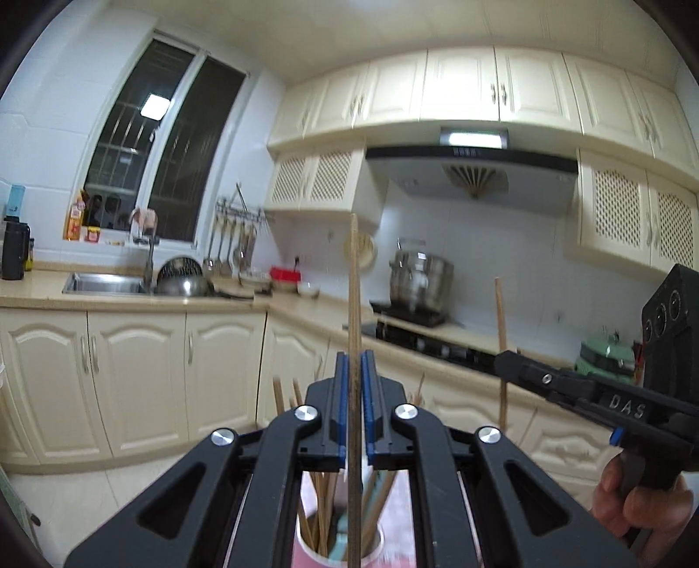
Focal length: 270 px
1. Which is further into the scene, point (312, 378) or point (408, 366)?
point (312, 378)
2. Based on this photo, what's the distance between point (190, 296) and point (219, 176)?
865 mm
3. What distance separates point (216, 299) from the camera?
1073 mm
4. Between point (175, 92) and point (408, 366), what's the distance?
1925 mm
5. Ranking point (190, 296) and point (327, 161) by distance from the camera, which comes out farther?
point (327, 161)
